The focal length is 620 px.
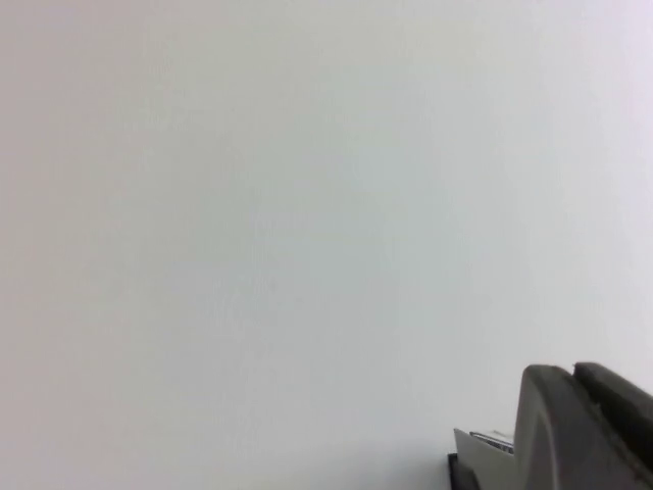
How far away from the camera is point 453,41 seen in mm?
457

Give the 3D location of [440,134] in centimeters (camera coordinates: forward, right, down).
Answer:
(43.7, 7.9, -8.2)

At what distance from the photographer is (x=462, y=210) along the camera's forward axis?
1.386 ft

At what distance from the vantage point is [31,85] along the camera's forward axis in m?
0.438

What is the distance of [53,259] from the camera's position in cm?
40.9

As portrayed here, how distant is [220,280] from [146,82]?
154 mm

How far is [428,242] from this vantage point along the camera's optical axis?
416mm

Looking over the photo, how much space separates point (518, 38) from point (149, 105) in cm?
27.2

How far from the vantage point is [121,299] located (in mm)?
404

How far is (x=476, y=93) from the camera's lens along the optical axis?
0.446 meters

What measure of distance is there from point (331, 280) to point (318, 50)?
0.559 ft

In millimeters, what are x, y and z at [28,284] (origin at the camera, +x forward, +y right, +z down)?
(405, -194, 22)

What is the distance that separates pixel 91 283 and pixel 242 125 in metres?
0.147

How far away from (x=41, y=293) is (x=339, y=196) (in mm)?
204

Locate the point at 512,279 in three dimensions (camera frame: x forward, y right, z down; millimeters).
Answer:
(411, 122, 19)

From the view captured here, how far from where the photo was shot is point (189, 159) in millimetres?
429

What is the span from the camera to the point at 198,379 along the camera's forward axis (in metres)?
0.390

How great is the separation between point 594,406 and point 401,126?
35.9 cm
